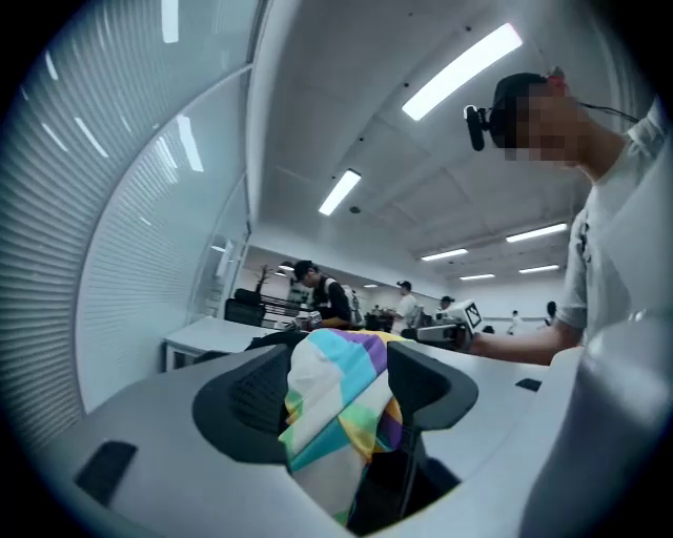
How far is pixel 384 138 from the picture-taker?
79.72 inches

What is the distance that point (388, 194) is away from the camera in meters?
3.206

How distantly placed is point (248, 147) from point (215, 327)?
1735 mm

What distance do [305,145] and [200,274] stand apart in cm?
243.0

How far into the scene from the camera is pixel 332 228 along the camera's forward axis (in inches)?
162.43

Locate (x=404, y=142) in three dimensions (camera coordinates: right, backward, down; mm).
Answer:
(1034, -1999, -1958)

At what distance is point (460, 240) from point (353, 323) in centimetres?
451.8

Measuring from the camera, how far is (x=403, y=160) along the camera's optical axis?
7.628 ft

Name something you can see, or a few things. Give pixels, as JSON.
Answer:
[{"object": "clothing", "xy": [337, 389]}]

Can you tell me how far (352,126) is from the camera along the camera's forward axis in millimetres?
1787

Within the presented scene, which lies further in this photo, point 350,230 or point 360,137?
point 350,230

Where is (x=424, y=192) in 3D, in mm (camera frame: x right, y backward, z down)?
(1778, -2872, -1544)

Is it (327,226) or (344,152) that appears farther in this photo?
(327,226)

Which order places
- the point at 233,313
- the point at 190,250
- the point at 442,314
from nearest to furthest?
the point at 442,314
the point at 190,250
the point at 233,313

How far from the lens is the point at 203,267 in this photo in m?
1.165

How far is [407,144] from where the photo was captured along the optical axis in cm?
201.6

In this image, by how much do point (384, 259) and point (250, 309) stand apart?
12.868 ft

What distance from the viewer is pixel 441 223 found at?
3.572 m
